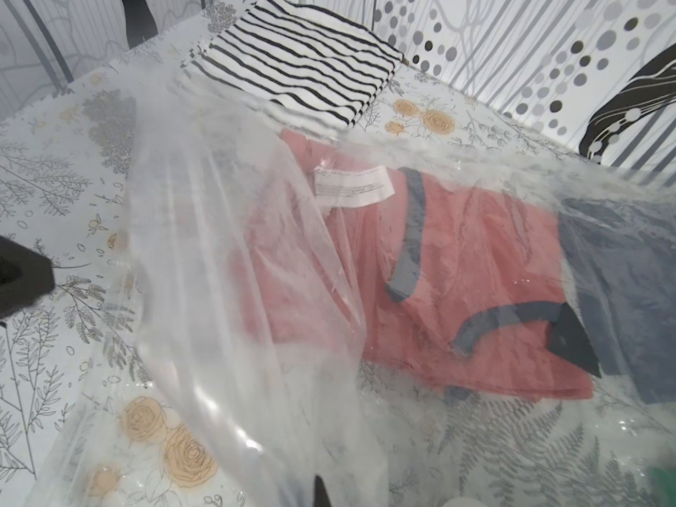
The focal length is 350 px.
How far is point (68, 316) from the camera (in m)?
0.263
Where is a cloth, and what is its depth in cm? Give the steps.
Location: (290, 54)
Endpoints: (227, 28), (380, 91)
Span in pixels = sqrt((380 - 227)^2 + (91 - 28)^2) = 165 px
Actual span: about 20.1 cm
Distance from the camera = focal length * actual span / span in pixels = 350 * 20.1 / 165 = 42.6 cm
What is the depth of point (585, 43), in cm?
37.1
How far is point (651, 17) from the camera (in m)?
0.334
